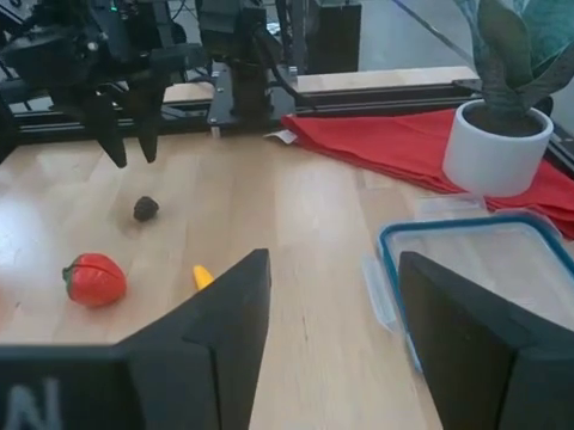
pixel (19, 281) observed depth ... 376 millimetres.
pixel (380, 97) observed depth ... 611 millimetres.
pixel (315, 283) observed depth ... 352 millimetres.
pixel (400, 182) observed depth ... 461 millimetres.
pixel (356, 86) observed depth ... 652 millimetres.
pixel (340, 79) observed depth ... 683 millimetres.
